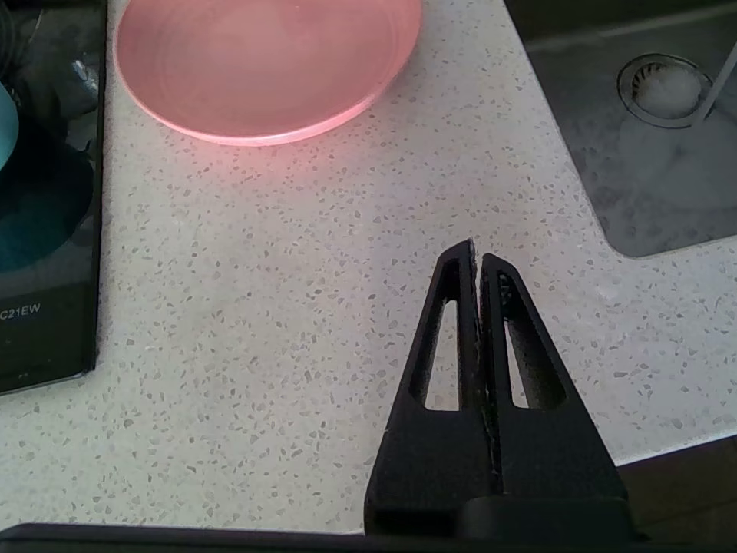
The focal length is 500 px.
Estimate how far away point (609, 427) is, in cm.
24.6
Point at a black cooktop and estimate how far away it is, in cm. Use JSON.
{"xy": [14, 236], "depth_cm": 29.8}
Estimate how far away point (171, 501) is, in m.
0.238
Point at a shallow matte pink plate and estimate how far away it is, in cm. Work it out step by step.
Location: (254, 71)
Edges: (119, 72), (398, 72)
Size in the image = 398 - 119 = 279 px
Real size ~ 17.3 cm
Depth = focal length * real size / size in the image = 500 * 17.3 / 279 = 31.0 cm
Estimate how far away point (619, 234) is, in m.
0.286
